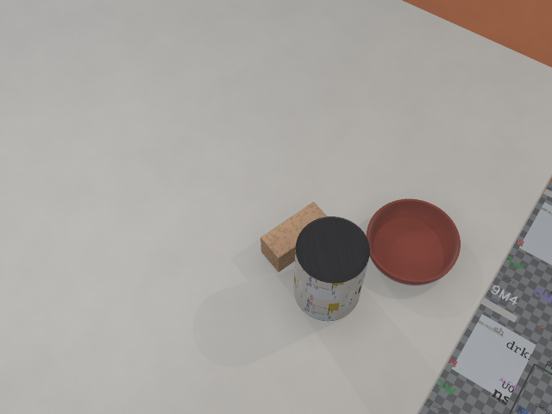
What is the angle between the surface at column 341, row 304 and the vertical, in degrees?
0
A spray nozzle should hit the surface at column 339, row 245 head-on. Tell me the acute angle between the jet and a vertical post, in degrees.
0
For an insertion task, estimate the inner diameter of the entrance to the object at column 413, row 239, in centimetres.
10.0
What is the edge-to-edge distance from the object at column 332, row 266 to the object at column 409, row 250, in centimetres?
2.1
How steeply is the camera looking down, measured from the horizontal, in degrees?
60
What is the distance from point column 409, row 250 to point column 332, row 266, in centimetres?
16.2
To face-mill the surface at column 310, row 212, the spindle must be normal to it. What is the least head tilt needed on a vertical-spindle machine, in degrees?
0
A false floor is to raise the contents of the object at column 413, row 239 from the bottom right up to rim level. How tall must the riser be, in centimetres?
2.4
